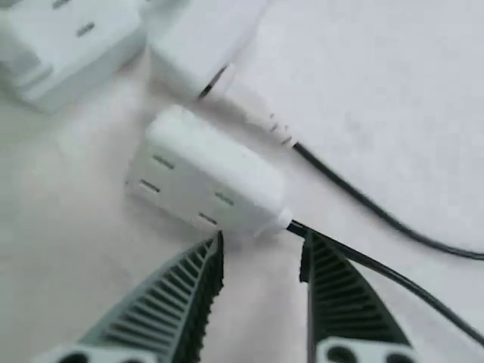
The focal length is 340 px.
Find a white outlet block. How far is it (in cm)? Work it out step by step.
Position in the image: (204, 177)
Edge pixels: (143, 141), (289, 223)
Span in pixels = sqrt((289 - 143)^2 + (223 - 141)^2) = 167 px
Actual span: about 5.5 cm
Depth = focal length * actual span / span in pixels = 340 * 5.5 / 167 = 11.2 cm
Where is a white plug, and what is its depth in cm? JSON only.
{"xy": [201, 45], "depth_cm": 10.3}
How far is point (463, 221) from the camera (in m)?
0.139
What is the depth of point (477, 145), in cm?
14.1
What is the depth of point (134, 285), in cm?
12.2
